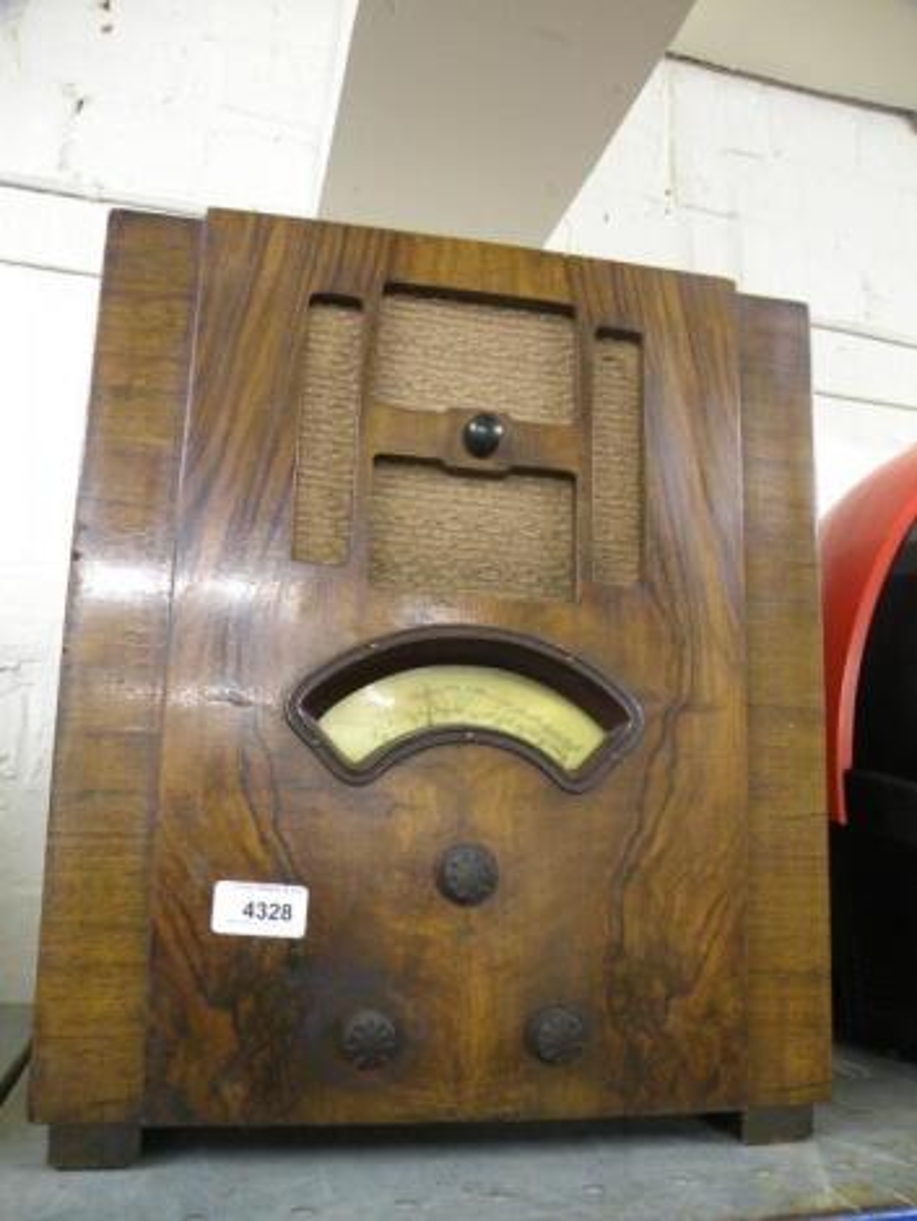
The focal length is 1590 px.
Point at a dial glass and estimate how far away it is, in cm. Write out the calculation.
Position in the image: (461, 710)
Edge pixels: (328, 710), (606, 731)
Size in pixels = sqrt((606 - 328)^2 + (731 - 710)^2) = 279 px
Real size ≈ 14.6 cm
Depth = focal length * real size / size in pixels = 1590 * 14.6 / 279 = 83.2 cm
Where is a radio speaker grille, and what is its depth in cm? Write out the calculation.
Position in the image: (328, 432)
Edge pixels: (318, 562), (336, 305)
Size in pixels = sqrt((336 - 318)^2 + (562 - 305)^2) = 258 px
Real size ≈ 13.7 cm
Depth = focal length * real size / size in pixels = 1590 * 13.7 / 258 = 84.4 cm
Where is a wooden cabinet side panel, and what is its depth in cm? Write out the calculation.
Position in the image: (118, 681)
Edge pixels: (79, 1118), (149, 222)
Size in pixels = sqrt((149 - 79)^2 + (1118 - 222)^2) = 899 px
Real size ≈ 44.6 cm
Depth = focal length * real size / size in pixels = 1590 * 44.6 / 899 = 78.9 cm
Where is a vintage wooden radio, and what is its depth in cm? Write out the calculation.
Position in the image: (429, 694)
Edge pixels: (422, 1115), (445, 242)
Size in pixels = sqrt((445 - 422)^2 + (1115 - 242)^2) = 873 px
Real size ≈ 45.0 cm
Depth = focal length * real size / size in pixels = 1590 * 45.0 / 873 = 82.0 cm
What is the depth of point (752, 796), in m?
0.843
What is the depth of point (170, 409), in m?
0.823
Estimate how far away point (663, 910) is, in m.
0.817
